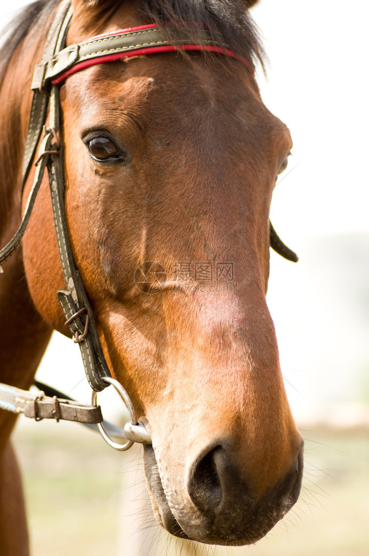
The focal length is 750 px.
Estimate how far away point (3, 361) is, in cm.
98.2
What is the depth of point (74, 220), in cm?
81.5
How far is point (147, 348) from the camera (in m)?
0.757
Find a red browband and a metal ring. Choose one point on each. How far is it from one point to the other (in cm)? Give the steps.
Red browband: at (142, 50), depth ≈ 80.3 cm
Metal ring: at (128, 408), depth ≈ 76.5 cm
Gap in the image plane ≈ 37.7 cm
Depth gap = 80.3 - 76.5 = 3.8 cm
Straight-line distance = sqrt(gap in the image plane^2 + depth gap^2) = sqrt(37.7^2 + 3.8^2) = 37.9 cm
